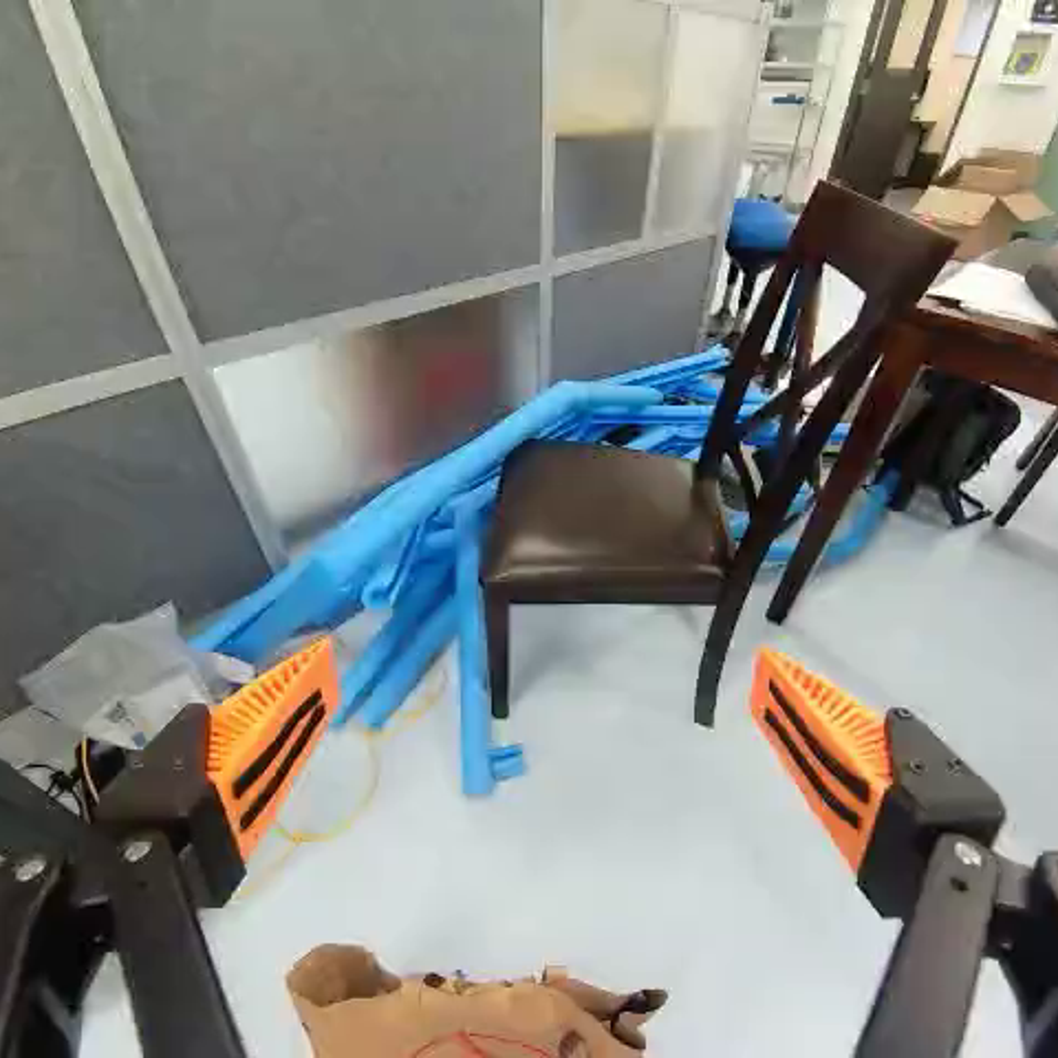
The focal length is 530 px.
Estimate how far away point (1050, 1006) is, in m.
0.090
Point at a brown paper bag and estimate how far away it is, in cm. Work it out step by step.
Location: (362, 1012)
Edges: (294, 1001), (662, 1001)
Size in the image = 662 - 294 = 368 px
Physical size: about 36.9 cm
Distance = focal length * physical size / size in the image = 530 * 36.9 / 368 = 53.1 cm
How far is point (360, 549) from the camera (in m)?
0.865
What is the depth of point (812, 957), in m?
0.807
